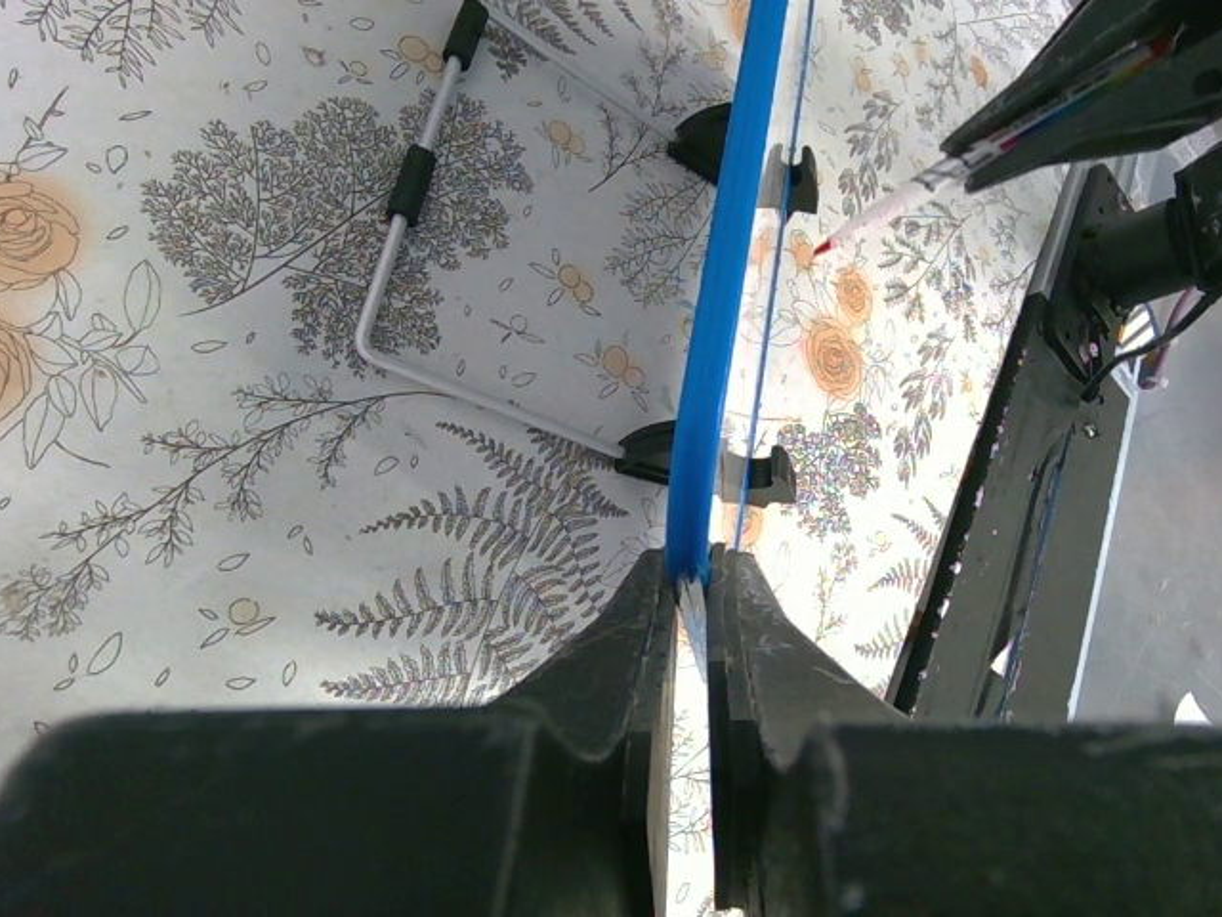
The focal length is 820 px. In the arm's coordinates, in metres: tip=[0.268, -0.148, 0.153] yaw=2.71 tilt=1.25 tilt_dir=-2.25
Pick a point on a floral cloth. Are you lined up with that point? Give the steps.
Floral cloth: at (224, 524)
Spot straight below the gripper: (433, 628)
Gap right in the image ≈ -0.063 m
Gap up in the image ≈ 0.024 m
Image right, in the arm's axes = (cos(yaw), sin(yaw)) = (cos(2.71), sin(2.71)) = (-0.908, 0.418)
Image up, in the arm's axes = (-sin(yaw), cos(yaw)) = (-0.418, -0.908)
Move = gap right · image right + gap up · image up = -0.063 · (-0.908, 0.418) + 0.024 · (-0.418, -0.908) = (0.047, -0.048) m
Goal = tip + move = (0.268, -0.148) + (0.047, -0.048) = (0.315, -0.196) m
Distance to move = √(0.047² + (-0.048)²) = 0.067 m
Lined up (within 0.02 m)? 0.067 ≥ 0.02, so no
